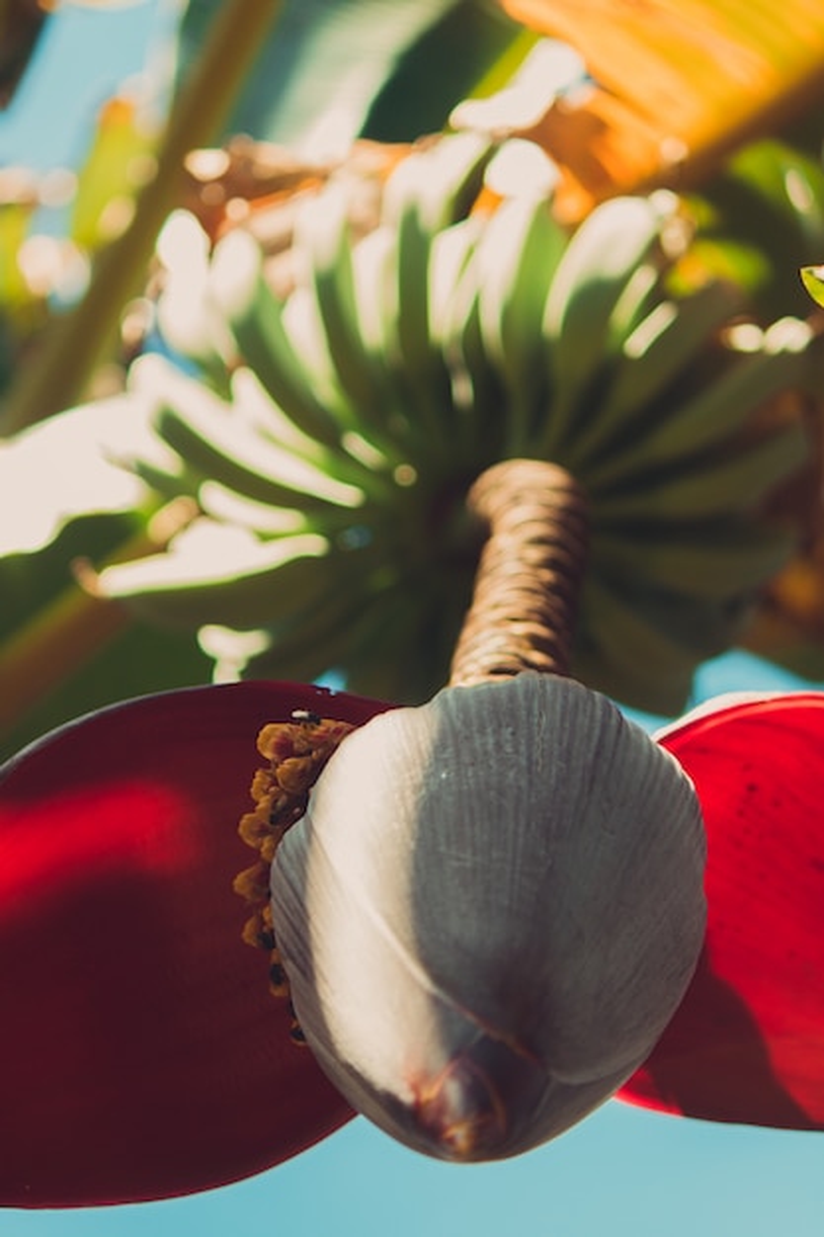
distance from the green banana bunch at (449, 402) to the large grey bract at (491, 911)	476 mm
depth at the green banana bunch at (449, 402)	1180 mm
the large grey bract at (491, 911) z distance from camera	739 mm
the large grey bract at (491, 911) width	122 mm
